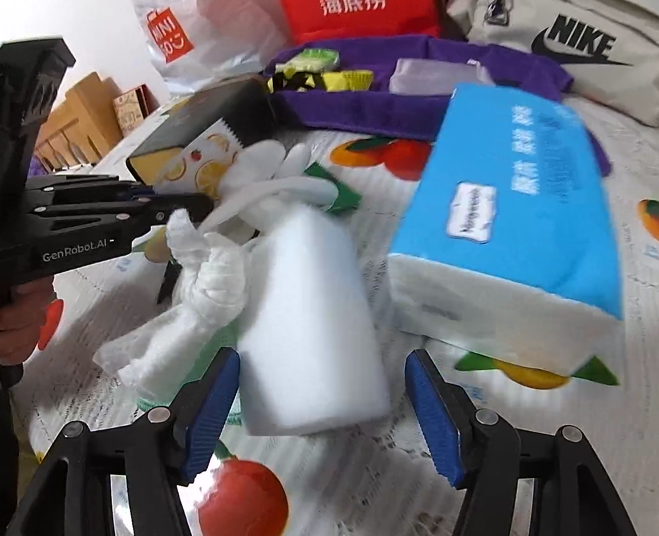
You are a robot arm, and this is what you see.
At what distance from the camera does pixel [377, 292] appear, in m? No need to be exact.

0.16 m

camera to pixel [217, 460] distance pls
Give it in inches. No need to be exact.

5 in

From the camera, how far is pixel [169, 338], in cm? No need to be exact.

11 cm

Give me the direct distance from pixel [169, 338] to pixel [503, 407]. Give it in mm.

141 mm

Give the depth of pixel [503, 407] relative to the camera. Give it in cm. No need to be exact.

11 cm

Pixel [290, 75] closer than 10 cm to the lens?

No

